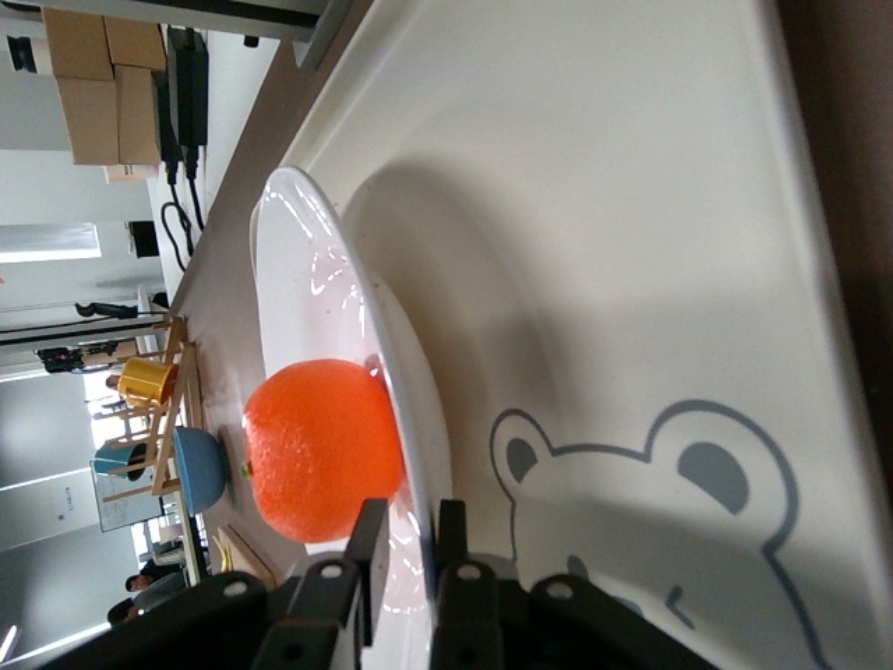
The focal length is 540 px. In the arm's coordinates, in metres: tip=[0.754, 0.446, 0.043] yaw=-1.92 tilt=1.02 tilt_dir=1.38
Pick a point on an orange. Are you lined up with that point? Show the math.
Orange: at (321, 447)
Spot straight below the gripper: (521, 493)
Gap right in the picture ≈ -0.053 m
Gap up in the picture ≈ 0.009 m
Picture right, in the arm's axes = (cos(yaw), sin(yaw)) = (cos(-1.92), sin(-1.92)) = (-0.342, -0.940)
Picture up, in the arm's axes = (-sin(yaw), cos(yaw)) = (0.940, -0.342)
Move = gap right × picture right + gap up × picture up = -0.053 × (-0.342, -0.940) + 0.009 × (0.940, -0.342) = (0.027, 0.047) m
Target = tip + move = (0.754, 0.446) + (0.027, 0.047) = (0.781, 0.493) m
Distance to move = √(0.027² + 0.047²) = 0.054 m
Lined up (within 0.02 m)? 0.054 ≥ 0.02, so no
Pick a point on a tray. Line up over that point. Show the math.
Tray: at (585, 208)
Spot straight below the gripper: (521, 493)
Gap right in the picture ≈ 0.022 m
Gap up in the picture ≈ 0.095 m
Picture right, in the arm's axes = (cos(yaw), sin(yaw)) = (cos(-1.92), sin(-1.92)) = (-0.342, -0.940)
Picture up, in the arm's axes = (-sin(yaw), cos(yaw)) = (0.940, -0.342)
Move = gap right × picture right + gap up × picture up = 0.022 × (-0.342, -0.940) + 0.095 × (0.940, -0.342) = (0.082, -0.053) m
Target = tip + move = (0.754, 0.446) + (0.082, -0.053) = (0.836, 0.393) m
Distance to move = √(0.082² + (-0.053)²) = 0.098 m
Lined up already (within 0.02 m)? 0.098 ≥ 0.02, so no
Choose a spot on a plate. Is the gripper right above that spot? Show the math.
Plate: at (302, 279)
Spot straight below the gripper: (521, 493)
Gap right in the picture ≈ -0.148 m
Gap up in the picture ≈ 0.058 m
Picture right, in the arm's axes = (cos(yaw), sin(yaw)) = (cos(-1.92), sin(-1.92)) = (-0.342, -0.940)
Picture up, in the arm's axes = (-sin(yaw), cos(yaw)) = (0.940, -0.342)
Move = gap right × picture right + gap up × picture up = -0.148 × (-0.342, -0.940) + 0.058 × (0.940, -0.342) = (0.105, 0.119) m
Target = tip + move = (0.754, 0.446) + (0.105, 0.119) = (0.859, 0.565) m
Distance to move = √(0.105² + 0.119²) = 0.159 m
Lined up (within 0.02 m)? 0.159 ≥ 0.02, so no
